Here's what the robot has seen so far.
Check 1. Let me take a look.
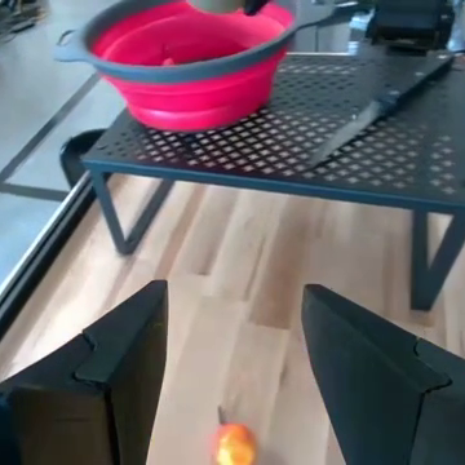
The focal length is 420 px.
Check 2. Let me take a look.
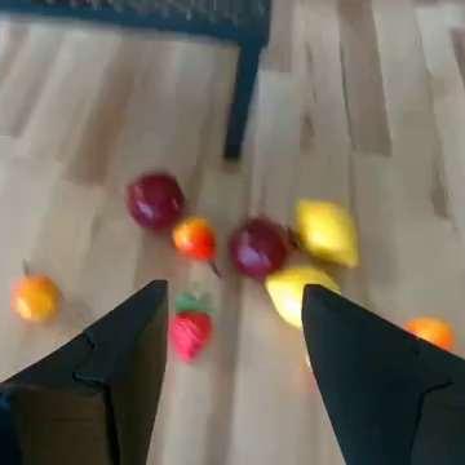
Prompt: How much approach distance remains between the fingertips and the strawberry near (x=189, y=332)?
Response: approximately 152 millimetres

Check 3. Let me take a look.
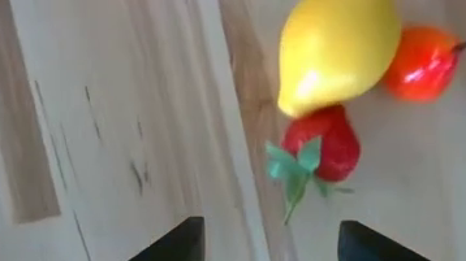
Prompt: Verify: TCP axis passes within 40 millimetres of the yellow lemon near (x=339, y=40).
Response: no

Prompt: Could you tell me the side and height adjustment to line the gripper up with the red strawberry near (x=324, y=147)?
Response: right 25 millimetres; up 8 millimetres

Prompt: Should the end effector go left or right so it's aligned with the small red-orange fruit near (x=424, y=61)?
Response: right

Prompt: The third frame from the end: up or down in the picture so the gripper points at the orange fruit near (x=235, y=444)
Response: down

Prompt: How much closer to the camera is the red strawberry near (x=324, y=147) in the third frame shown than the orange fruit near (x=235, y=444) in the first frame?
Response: 134 millimetres

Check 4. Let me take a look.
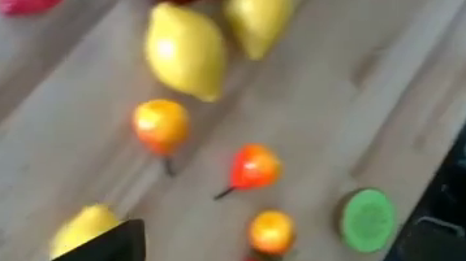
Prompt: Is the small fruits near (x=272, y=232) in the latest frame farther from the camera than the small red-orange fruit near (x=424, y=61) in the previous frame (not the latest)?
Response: yes

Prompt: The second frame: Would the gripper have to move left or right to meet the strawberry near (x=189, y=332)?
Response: left

